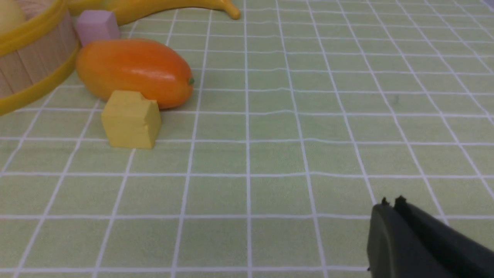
Not the length, the width: how wide is the yellow cube? Report lengths in centimeters. Answer: approx. 5.1 cm
From the camera, how far is the yellow cube? Report lengths in centimeters. Answer: approx. 28.3 cm
